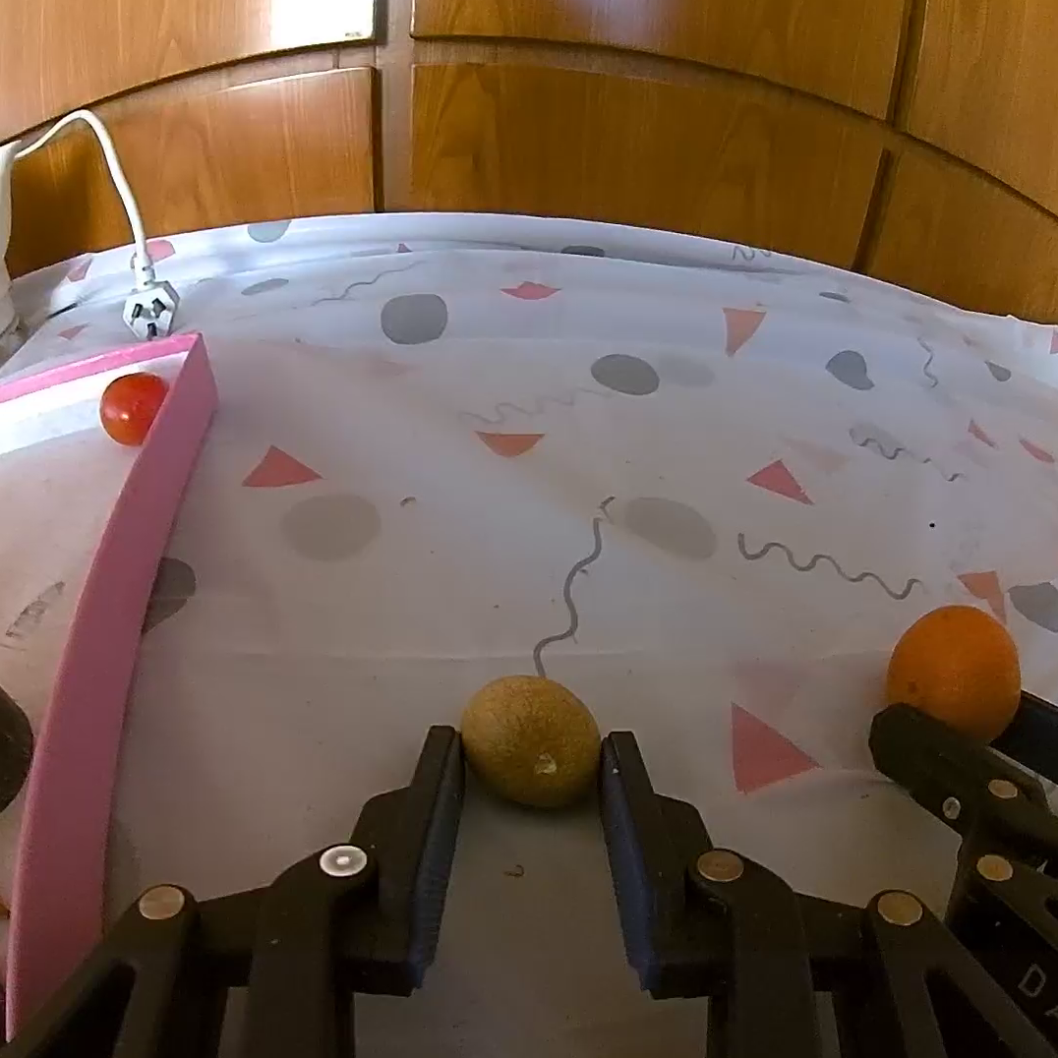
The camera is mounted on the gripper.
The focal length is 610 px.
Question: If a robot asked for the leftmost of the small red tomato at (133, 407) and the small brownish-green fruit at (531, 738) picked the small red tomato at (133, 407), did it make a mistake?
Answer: No.

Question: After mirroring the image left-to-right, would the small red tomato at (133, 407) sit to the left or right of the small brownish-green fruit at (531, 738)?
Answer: Right.

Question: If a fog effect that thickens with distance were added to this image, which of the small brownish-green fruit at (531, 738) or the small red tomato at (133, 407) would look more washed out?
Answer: The small red tomato.

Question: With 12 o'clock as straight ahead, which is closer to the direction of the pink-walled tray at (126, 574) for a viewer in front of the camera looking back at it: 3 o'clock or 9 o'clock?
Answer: 3 o'clock.

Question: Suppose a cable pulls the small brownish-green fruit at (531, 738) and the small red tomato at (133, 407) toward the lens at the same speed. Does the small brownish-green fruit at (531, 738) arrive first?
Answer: Yes.

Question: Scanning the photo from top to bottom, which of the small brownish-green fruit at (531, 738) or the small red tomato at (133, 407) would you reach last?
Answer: The small brownish-green fruit.

